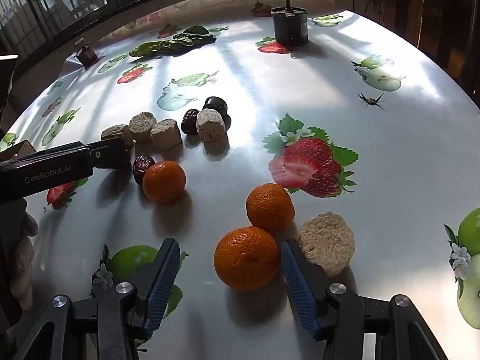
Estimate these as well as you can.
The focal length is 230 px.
The true width of the mandarin near (247, 255) is 3 cm.
The mandarin near (247, 255) appears at a camera distance of 11 cm.
The camera is separated from the tiny dark fruit near (141, 165) by 18 cm.
